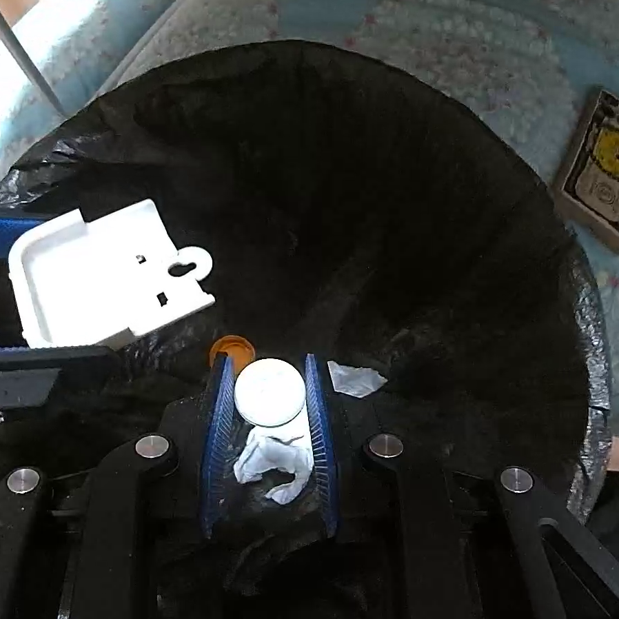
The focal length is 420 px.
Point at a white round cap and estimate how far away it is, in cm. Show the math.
Location: (269, 393)
Endpoints: (270, 358), (270, 427)
Span in the image = 427 - 358 = 69 px
Actual span ≈ 2.0 cm
Depth = focal length · actual span / span in the image = 420 · 2.0 / 69 = 12.2 cm
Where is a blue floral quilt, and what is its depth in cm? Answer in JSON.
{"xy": [451, 24], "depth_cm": 33.1}
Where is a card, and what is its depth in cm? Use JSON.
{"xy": [606, 172], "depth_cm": 25.1}
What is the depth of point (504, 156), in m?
0.111
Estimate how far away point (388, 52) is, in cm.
33.3
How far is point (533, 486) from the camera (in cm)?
6.1
